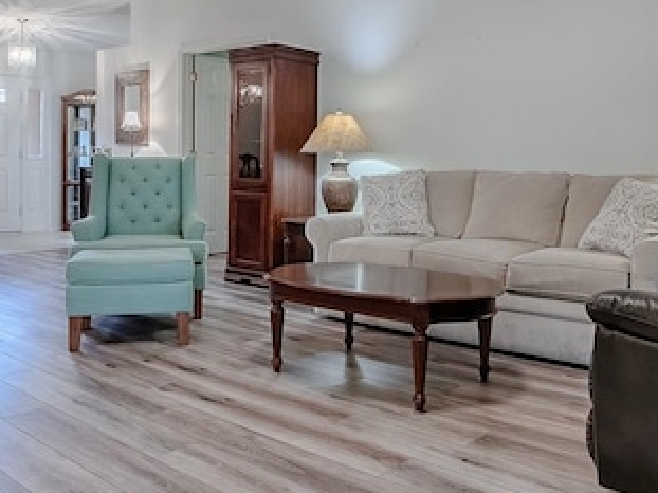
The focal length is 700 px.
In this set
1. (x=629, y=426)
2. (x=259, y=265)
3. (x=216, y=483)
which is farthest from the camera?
(x=259, y=265)

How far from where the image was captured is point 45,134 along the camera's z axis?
9.57 meters

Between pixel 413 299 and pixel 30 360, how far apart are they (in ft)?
6.65

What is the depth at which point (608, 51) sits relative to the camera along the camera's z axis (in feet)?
13.6

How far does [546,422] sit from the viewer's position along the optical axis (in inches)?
112

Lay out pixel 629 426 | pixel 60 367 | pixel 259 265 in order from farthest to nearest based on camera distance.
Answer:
pixel 259 265, pixel 60 367, pixel 629 426

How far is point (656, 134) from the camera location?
404 cm

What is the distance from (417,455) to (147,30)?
5.87 meters

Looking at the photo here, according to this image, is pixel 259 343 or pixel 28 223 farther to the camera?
pixel 28 223

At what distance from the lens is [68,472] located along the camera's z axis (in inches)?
97.2

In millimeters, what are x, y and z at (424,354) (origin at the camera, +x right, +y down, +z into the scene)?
(398, 432, 2944)

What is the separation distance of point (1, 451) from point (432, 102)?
351 cm

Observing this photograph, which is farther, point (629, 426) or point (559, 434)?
point (559, 434)

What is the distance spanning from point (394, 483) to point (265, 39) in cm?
448

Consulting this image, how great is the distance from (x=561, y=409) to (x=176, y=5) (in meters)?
5.43

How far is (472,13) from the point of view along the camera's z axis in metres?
4.68

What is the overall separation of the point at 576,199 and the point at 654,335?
235cm

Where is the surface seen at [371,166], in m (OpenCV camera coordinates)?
(0.34, -0.64, 5.41)

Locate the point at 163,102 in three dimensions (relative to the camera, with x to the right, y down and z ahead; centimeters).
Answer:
(-164, -145, 697)

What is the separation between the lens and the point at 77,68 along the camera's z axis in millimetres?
9611

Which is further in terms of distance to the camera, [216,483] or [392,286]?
[392,286]

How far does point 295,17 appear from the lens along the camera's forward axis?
573cm

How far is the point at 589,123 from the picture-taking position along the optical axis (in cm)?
429
